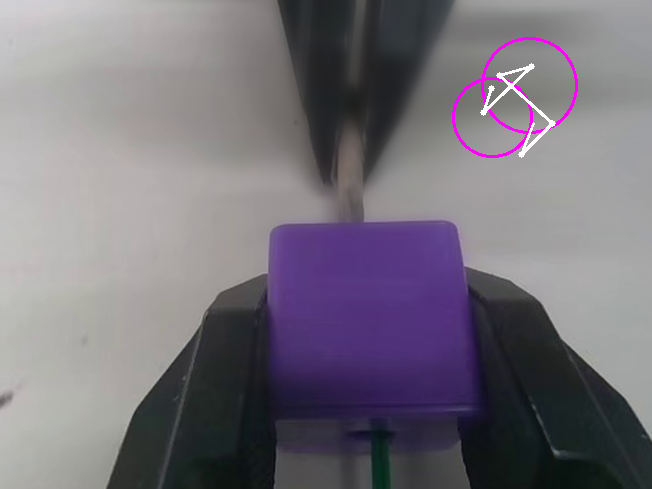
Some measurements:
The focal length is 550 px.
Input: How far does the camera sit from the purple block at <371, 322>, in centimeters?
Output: Roughly 7.6 cm
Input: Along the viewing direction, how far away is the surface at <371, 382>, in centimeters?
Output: Roughly 7.2 cm
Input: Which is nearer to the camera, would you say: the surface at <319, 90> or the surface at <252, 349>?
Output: The surface at <252, 349>
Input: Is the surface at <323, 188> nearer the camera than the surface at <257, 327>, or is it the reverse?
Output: The surface at <257, 327>
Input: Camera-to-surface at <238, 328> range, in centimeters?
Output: Roughly 7.3 cm
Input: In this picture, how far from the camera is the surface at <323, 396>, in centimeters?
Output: Roughly 7.2 cm
